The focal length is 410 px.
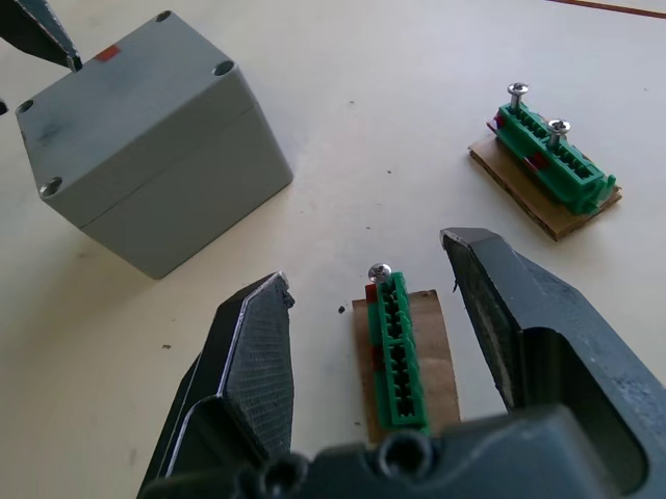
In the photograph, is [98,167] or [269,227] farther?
[269,227]

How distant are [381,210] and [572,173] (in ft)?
0.220

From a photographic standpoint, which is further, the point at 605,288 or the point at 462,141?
the point at 462,141

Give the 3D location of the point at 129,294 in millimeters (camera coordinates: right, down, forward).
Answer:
(-88, 21, 175)

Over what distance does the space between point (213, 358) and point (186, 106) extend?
95 millimetres

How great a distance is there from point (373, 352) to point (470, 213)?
0.065 m

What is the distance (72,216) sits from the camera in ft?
0.451

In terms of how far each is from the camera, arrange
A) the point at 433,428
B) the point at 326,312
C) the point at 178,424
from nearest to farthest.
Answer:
the point at 178,424 < the point at 433,428 < the point at 326,312

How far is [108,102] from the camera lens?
0.487 ft

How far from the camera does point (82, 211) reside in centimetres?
13.8

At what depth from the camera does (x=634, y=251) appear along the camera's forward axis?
130 millimetres

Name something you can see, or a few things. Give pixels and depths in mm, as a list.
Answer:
- grey box (145,140): 135 mm
- green screw strip (398,353): 116 mm

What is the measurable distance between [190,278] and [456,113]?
0.134m

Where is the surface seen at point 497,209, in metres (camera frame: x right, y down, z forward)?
(0.060, -0.013, 0.148)

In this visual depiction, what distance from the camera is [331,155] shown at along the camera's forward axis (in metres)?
0.183

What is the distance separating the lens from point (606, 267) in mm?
129

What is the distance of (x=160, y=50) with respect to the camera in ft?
0.516

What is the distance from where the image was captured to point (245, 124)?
150mm
